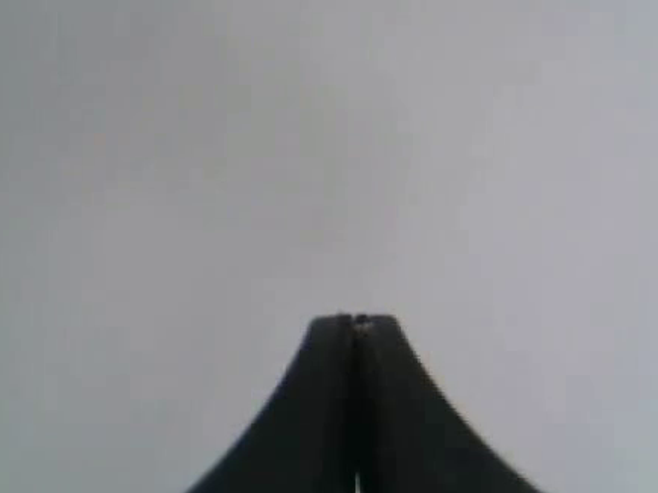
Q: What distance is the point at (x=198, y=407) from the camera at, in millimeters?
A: 614 millimeters
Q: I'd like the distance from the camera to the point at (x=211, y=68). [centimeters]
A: 59 centimeters
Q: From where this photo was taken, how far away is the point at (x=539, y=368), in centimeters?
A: 61 centimeters
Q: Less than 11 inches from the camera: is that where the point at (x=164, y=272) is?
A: No
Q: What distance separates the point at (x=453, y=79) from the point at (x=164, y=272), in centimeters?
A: 28 centimeters
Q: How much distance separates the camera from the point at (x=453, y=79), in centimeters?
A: 59 centimeters
